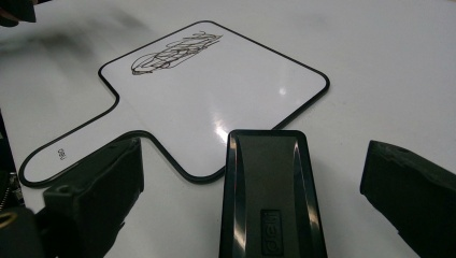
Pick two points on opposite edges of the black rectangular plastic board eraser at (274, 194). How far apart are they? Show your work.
Real span ≈ 4.7 cm
Edge pixels: (224, 194), (315, 194)
Span in the image = 315 − 224 = 91 px
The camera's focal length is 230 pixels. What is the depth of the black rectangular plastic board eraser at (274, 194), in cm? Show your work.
Depth = focal length × real span / span in the image = 230 × 4.7 / 91 = 11.9 cm
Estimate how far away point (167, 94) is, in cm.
22.7
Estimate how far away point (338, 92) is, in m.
0.210
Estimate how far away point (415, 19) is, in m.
0.282
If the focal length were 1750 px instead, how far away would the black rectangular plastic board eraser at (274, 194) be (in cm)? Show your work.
Depth = focal length × real span / span in the image = 1750 × 4.7 / 91 = 90.4 cm
